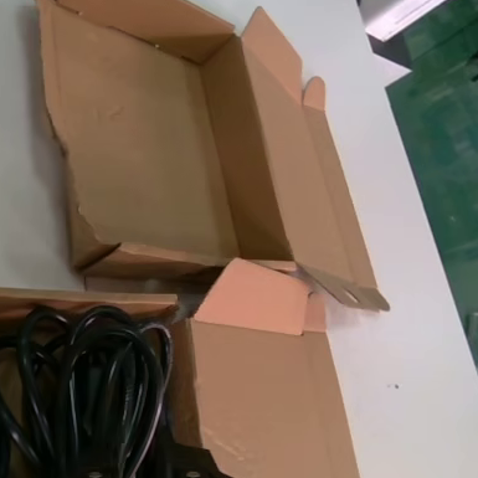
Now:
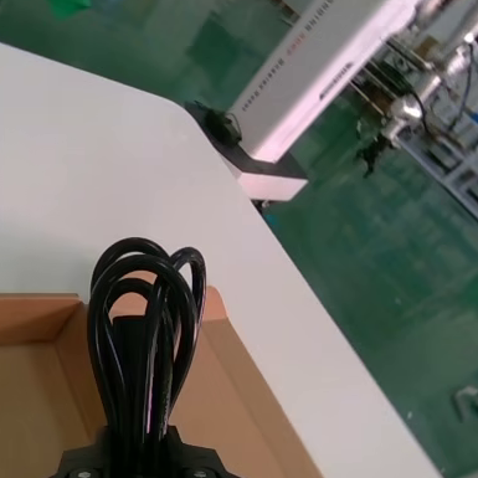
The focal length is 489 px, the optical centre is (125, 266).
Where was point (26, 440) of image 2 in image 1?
[175, 119]
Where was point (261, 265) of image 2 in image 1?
[360, 89]
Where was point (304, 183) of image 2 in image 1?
[407, 72]
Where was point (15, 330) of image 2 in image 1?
[179, 44]
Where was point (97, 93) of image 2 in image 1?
out of view
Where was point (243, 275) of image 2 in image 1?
[344, 89]
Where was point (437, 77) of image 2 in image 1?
out of view
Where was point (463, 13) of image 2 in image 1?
out of view
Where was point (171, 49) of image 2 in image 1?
out of view
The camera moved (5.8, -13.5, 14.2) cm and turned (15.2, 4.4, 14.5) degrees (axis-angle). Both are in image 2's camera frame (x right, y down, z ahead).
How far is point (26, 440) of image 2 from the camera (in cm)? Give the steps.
Match in image 1: (175, 119)
Lens distortion: small
Without the rotation = (175, 119) rotated by (-15.2, -4.4, -14.5) degrees = (115, 249)
Shift in y = 249 − 440 = -191 px
Pixels from centre = 249 − 266 = -17 px
Depth = (focal length × move down − pixels from centre × move ahead) / shift = (489 × (-13.5) − (-17) × 14.2) / (-191) = (-6601.5 − (-241.4)) / (-191) = -6360.1 / (-191) = 33.3 cm
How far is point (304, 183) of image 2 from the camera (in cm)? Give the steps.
Match in image 1: (407, 72)
Lens distortion: too large to triangulate
Depth ≈ 214.9 cm
